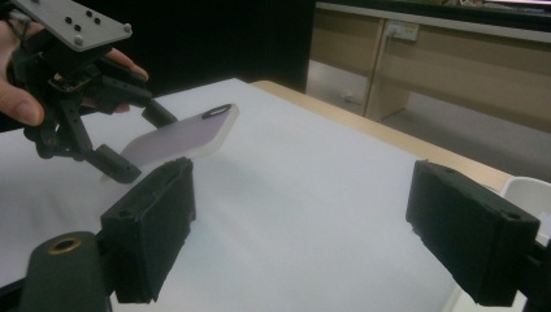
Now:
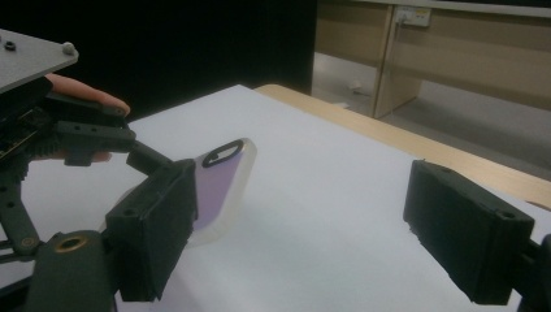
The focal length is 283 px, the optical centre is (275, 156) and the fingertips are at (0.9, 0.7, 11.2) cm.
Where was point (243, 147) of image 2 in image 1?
[230, 108]
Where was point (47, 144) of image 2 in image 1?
[92, 91]
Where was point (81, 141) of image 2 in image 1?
[114, 92]
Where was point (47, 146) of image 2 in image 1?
[91, 92]
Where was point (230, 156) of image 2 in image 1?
[220, 112]
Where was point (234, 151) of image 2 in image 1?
[223, 110]
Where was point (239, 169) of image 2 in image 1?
[225, 122]
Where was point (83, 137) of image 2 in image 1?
[117, 89]
